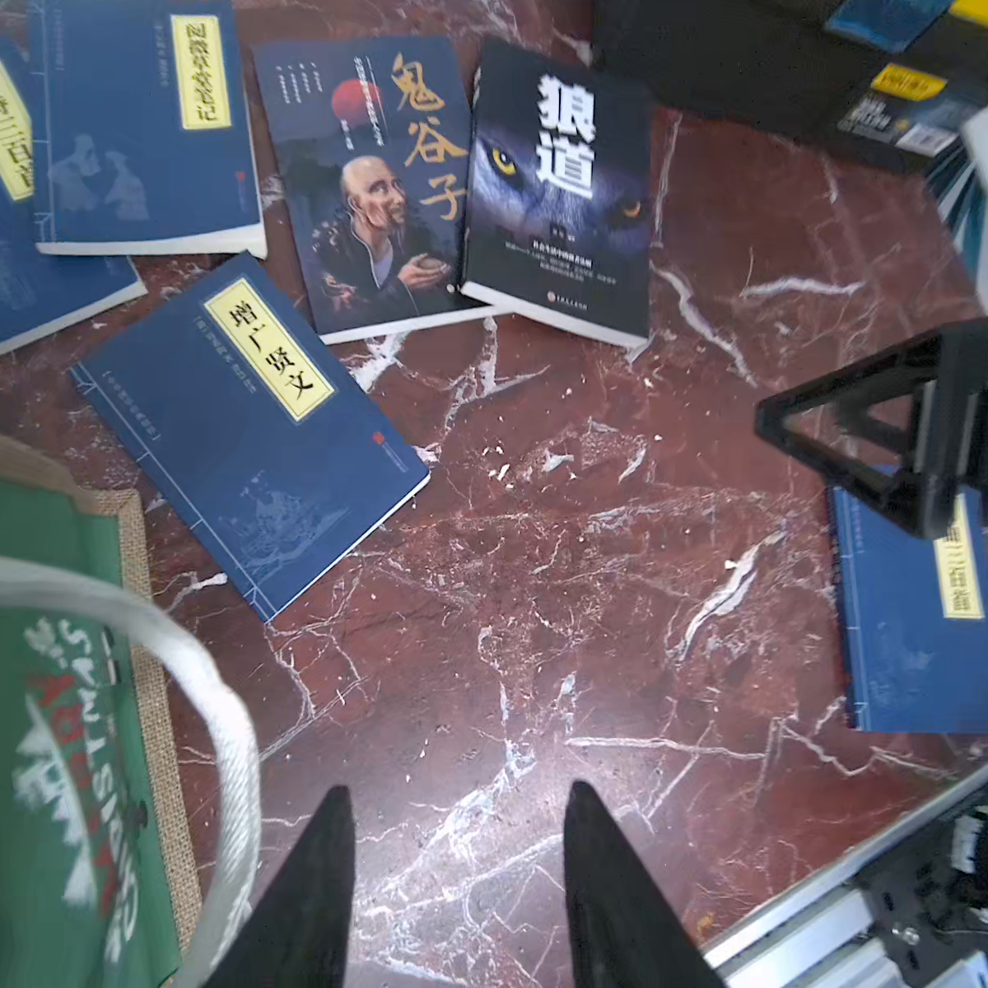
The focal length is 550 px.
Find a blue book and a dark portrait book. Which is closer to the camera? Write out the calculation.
Blue book: at (248, 423), depth ≈ 34.3 cm
Dark portrait book: at (369, 108), depth ≈ 39.6 cm
Compare the depths: 34.3 < 39.6
Answer: blue book
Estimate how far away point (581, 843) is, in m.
0.081
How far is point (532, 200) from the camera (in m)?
0.400
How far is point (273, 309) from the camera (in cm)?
35.7
